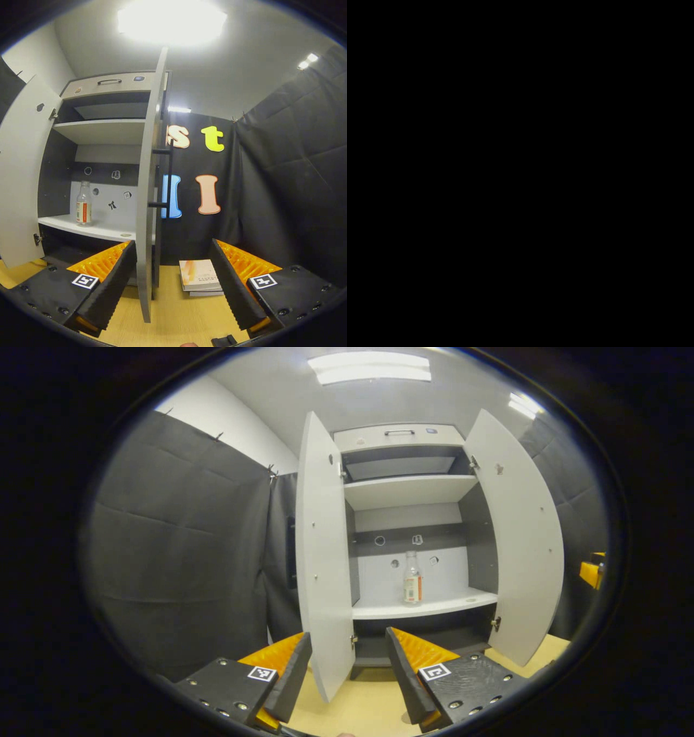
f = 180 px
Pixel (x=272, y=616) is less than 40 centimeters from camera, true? No
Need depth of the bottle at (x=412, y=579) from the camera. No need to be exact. It's about 51 centimeters away.
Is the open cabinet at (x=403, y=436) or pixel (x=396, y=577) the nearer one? Pretty sure it's the open cabinet at (x=403, y=436).
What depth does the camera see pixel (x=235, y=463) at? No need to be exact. Roughly 91 centimeters.
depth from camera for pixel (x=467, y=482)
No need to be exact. About 48 centimeters.
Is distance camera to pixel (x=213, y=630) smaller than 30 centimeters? No
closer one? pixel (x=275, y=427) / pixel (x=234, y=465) Pixel (x=234, y=465).
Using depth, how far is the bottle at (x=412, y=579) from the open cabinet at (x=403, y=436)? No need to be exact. Estimated: 59 centimeters.
